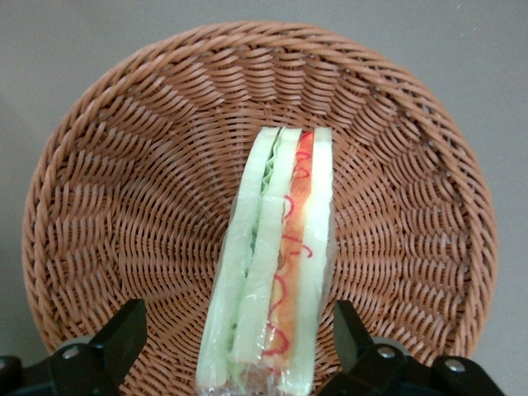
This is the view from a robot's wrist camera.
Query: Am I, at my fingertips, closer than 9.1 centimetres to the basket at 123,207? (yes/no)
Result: no
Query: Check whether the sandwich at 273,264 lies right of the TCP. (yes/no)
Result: yes
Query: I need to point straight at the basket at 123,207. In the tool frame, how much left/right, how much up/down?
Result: left by 9.4 centimetres and up by 3.6 centimetres
